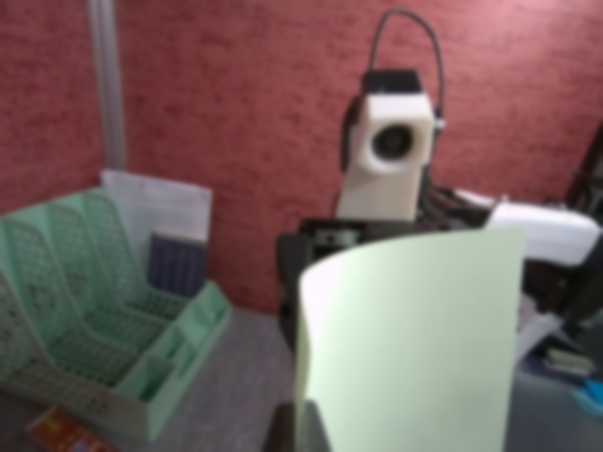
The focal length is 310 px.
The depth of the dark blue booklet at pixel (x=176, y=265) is 0.718 metres.
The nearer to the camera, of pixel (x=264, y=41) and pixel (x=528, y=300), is pixel (x=528, y=300).
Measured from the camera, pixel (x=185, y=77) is 0.679 metres away.
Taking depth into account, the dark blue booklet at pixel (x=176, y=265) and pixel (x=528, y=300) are 0.668 metres apart.
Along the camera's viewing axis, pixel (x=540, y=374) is 0.760 metres out.
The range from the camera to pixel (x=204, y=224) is 0.728 metres.
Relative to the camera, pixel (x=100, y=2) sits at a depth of 0.626 metres.
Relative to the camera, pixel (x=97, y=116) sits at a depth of 0.689 metres.
